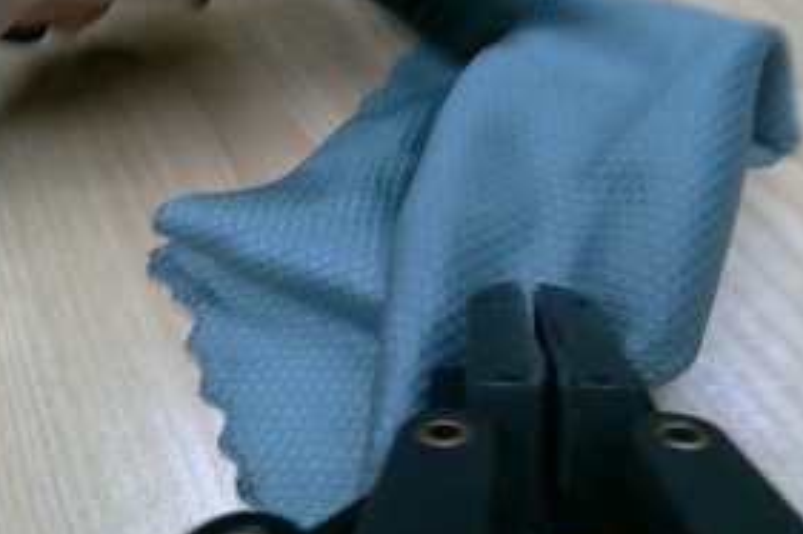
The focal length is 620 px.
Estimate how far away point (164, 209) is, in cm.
15.9
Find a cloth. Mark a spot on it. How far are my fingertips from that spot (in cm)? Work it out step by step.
Where the fingertips would meet: at (524, 364), depth: about 11.2 cm
Cloth: at (541, 167), depth: about 13.5 cm
Ahead = object depth - fingertip depth = 13.5 - 11.2 = 2.3 cm
Right of the fingertips: about 0.6 cm
Down from the fingertips: about -4.1 cm
Distance = sqrt(ahead^2 + right^2 + down^2) = sqrt(2.3^2 + 0.6^2 + (-4.1)^2) = 4.7 cm
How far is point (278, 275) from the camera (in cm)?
13.6
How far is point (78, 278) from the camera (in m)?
0.165
